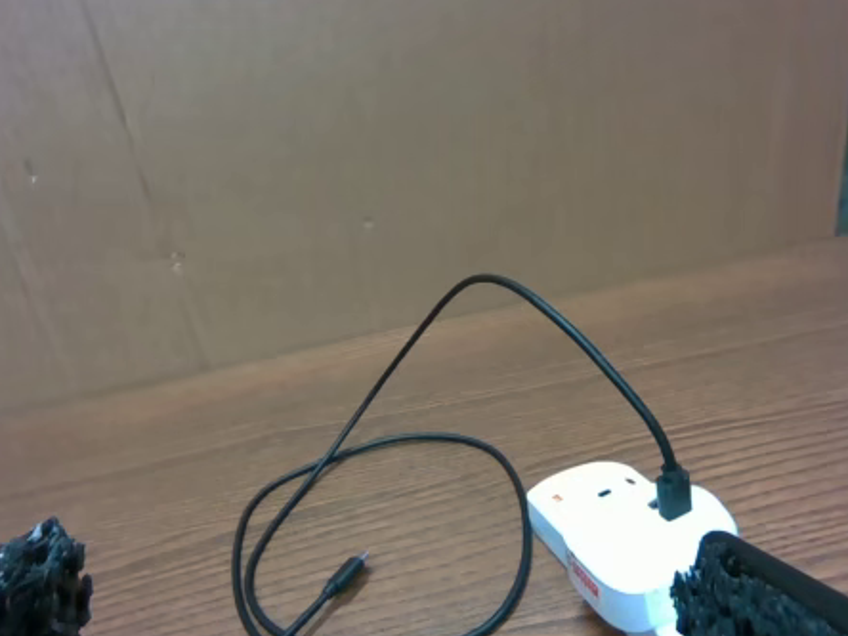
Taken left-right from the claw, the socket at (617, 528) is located 9.7cm right.
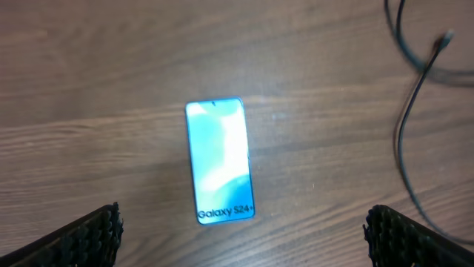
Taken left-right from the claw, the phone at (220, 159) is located 2.2cm left.
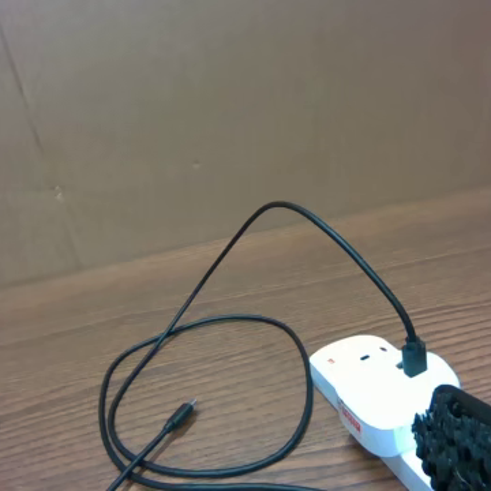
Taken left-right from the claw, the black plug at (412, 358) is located 11.4cm right.
